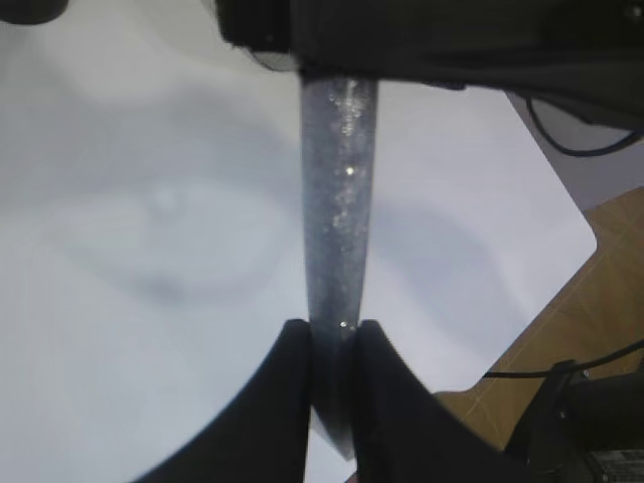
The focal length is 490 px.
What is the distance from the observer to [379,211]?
1.623 feet

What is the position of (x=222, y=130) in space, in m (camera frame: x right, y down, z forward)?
(-0.087, -0.083, 0.432)

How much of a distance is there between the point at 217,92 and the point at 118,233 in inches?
6.56

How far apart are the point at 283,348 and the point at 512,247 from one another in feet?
1.774

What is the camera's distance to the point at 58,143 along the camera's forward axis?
351 millimetres

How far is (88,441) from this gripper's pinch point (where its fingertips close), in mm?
241

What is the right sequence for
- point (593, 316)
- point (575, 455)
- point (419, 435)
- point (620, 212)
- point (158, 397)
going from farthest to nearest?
1. point (620, 212)
2. point (593, 316)
3. point (575, 455)
4. point (158, 397)
5. point (419, 435)

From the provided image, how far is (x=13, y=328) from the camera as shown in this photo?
29.4 centimetres

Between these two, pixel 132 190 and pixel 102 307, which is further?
pixel 132 190

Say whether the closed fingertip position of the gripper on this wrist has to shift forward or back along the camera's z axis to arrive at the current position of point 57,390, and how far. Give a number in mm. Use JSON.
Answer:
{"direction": "forward", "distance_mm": 173}

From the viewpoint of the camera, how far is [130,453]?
0.990ft

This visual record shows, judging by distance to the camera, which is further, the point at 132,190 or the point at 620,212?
the point at 620,212

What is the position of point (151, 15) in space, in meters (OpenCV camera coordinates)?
(-0.151, -0.185, 0.441)

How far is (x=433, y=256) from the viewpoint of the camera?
1.675 feet

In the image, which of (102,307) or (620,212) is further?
(620,212)

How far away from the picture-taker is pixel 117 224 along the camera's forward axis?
0.350 m

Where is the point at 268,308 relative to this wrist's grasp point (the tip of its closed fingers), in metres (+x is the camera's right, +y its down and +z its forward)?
(-0.045, 0.034, 0.269)

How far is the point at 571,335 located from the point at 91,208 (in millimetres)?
1781

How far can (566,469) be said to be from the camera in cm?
43.9

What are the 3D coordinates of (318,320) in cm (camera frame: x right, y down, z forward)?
(-0.1, 2.1, 10.8)

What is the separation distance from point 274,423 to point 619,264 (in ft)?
7.846

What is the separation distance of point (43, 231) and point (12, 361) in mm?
82

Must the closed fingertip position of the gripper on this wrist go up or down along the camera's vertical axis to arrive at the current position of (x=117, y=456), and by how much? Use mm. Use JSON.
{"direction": "down", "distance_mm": 106}

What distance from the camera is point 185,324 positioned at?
349 millimetres

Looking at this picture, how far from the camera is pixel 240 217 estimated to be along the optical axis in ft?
1.337

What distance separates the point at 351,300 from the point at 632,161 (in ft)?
3.604

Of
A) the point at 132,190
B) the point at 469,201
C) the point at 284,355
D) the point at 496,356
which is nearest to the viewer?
the point at 284,355
